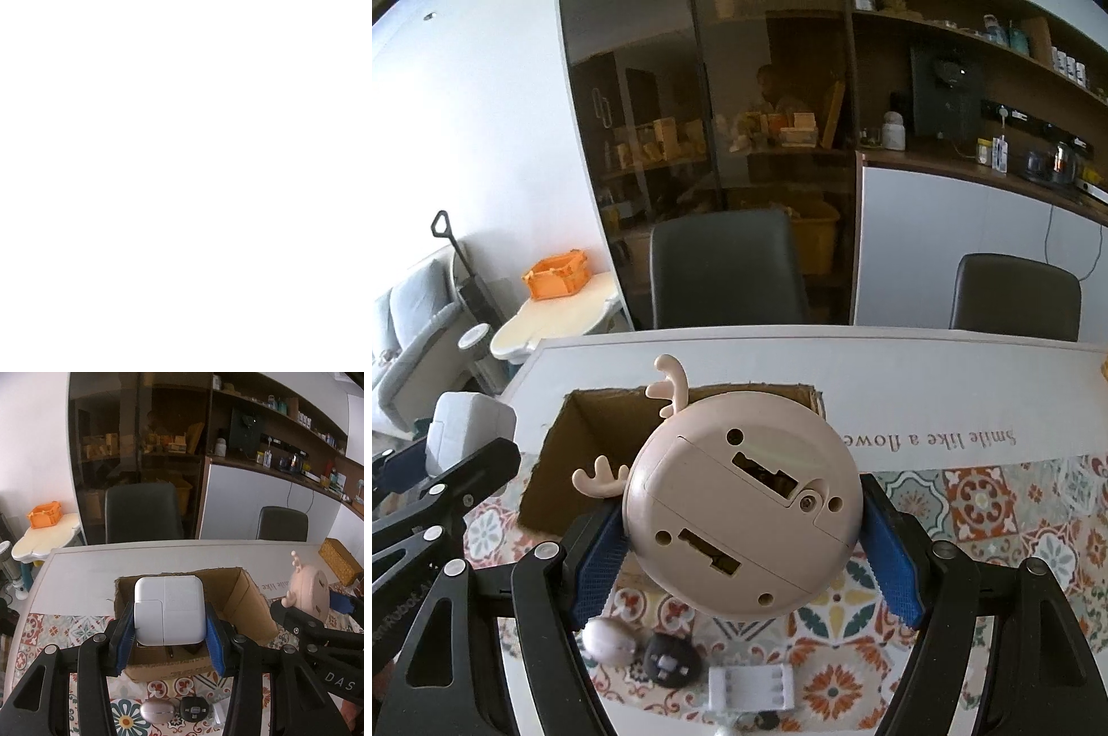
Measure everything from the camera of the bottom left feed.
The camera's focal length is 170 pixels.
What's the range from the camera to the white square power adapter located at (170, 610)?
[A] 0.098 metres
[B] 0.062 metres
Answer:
[A]
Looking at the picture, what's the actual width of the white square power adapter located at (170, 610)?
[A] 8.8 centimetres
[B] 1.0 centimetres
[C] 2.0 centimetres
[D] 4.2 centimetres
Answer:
[D]
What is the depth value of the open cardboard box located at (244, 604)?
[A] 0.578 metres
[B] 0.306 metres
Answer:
[B]
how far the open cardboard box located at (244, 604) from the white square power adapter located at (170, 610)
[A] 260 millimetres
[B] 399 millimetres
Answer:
[A]
